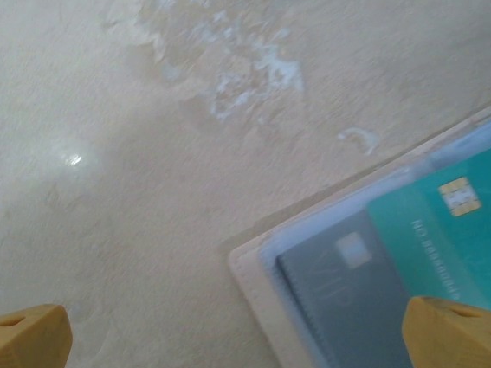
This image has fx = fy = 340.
the grey card at (355, 306) L/R ... right
gripper advance to level with the grey card at (355, 306) ... 0.020 m
